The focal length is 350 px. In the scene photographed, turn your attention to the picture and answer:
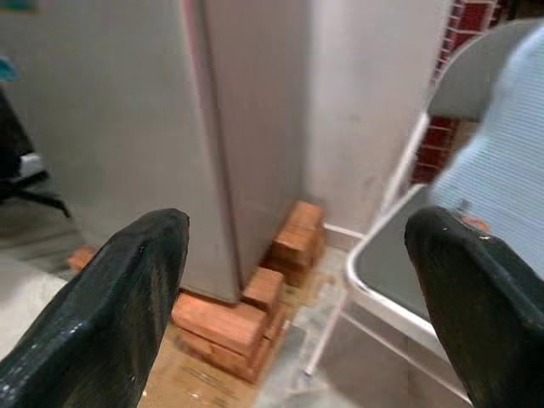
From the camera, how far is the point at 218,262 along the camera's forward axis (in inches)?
27.99

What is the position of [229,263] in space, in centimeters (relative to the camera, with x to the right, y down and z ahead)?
(-8.4, 13.1, 71.7)

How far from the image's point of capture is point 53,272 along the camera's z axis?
45.39 inches

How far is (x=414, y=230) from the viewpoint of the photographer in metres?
0.097

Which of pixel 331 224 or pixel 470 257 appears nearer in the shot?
pixel 470 257

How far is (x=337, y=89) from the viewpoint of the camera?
862 millimetres

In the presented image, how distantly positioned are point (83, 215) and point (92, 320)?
2.855 ft

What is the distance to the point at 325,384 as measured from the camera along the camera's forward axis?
84.5 centimetres

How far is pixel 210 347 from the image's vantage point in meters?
0.815

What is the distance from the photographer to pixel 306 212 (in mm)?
1020

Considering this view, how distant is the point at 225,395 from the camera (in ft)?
2.719

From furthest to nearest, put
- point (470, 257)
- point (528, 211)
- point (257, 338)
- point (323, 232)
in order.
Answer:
point (323, 232)
point (257, 338)
point (528, 211)
point (470, 257)

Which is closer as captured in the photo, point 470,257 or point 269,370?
point 470,257

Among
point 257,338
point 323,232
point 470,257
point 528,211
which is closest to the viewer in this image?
point 470,257

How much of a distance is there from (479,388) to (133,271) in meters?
0.074

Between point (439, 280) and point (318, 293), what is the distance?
990 mm

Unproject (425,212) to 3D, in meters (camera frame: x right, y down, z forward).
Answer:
(0.042, 0.003, 0.094)

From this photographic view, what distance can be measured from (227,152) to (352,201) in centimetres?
56.5

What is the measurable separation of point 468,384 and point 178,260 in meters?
0.075

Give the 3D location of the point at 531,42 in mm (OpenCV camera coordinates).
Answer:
(399, -242, 525)

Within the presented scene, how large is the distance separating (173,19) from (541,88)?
0.526 meters

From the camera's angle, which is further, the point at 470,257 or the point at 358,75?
the point at 358,75

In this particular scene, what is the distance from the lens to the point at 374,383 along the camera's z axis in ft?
2.768
